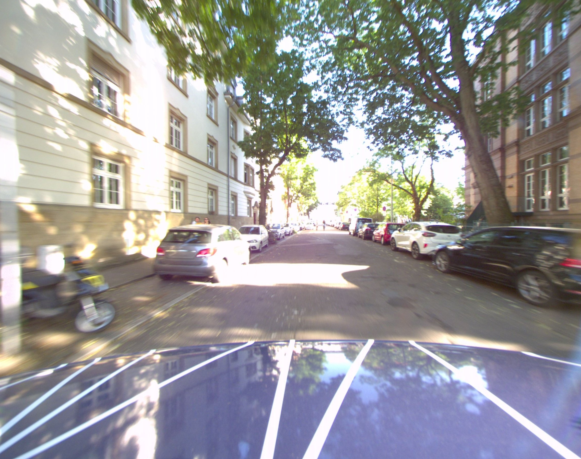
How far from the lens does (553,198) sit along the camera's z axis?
42.5 ft

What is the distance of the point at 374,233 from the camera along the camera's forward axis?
16907mm

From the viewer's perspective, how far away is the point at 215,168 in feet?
52.1

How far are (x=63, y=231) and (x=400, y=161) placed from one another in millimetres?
24781

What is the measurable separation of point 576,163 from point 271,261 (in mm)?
15835

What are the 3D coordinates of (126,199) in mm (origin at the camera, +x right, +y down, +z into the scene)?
(-5983, -1113, 8508)

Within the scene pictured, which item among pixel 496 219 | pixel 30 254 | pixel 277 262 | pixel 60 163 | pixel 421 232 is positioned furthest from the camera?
pixel 496 219

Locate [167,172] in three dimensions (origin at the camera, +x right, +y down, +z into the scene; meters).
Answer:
(-5.68, -2.63, 10.71)

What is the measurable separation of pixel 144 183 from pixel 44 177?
3473 mm

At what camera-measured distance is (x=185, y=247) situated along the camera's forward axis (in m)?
5.71

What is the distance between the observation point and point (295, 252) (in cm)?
1183

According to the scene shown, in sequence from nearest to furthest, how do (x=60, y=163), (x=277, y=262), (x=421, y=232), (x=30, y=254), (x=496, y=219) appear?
1. (x=30, y=254)
2. (x=60, y=163)
3. (x=421, y=232)
4. (x=277, y=262)
5. (x=496, y=219)

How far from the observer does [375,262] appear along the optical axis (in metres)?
8.98

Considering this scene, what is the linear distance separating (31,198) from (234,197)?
14212mm

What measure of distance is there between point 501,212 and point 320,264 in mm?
9051

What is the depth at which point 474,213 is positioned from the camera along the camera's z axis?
18492 mm

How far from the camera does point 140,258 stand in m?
9.12

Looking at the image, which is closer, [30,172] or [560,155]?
[30,172]

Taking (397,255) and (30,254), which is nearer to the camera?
(30,254)

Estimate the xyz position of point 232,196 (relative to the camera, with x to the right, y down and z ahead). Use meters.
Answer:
(-4.78, -2.75, 18.99)

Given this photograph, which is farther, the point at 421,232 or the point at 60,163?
the point at 421,232

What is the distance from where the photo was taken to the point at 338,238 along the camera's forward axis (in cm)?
2000

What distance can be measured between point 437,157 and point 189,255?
17485mm
